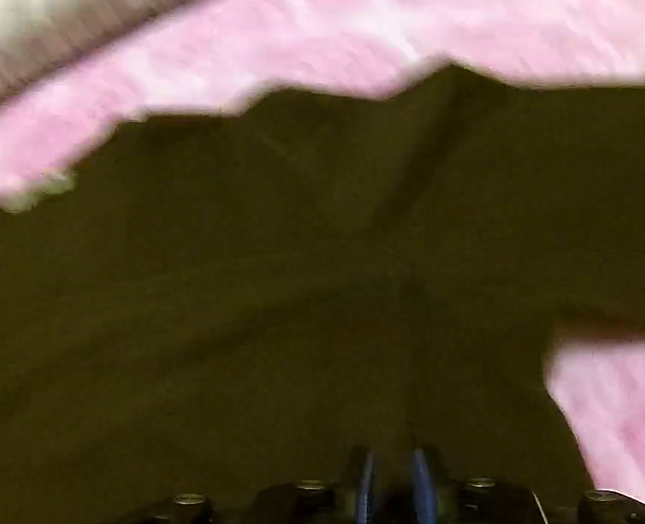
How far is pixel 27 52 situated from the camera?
1.225 feet

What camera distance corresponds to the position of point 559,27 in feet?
0.718

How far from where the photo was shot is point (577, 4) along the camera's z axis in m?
0.228

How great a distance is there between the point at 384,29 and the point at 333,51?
0.027m

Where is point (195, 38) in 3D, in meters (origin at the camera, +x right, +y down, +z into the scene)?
(-0.073, -0.128, 0.291)

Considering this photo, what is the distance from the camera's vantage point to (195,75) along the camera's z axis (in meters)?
0.266

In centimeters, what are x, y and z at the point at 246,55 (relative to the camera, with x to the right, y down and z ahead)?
(-3.9, -10.5, 26.4)

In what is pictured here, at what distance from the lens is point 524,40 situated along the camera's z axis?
0.219m

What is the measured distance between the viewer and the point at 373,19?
0.254m

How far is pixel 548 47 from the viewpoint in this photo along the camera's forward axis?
21.2 centimetres

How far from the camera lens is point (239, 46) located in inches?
10.67

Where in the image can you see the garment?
[238,272]
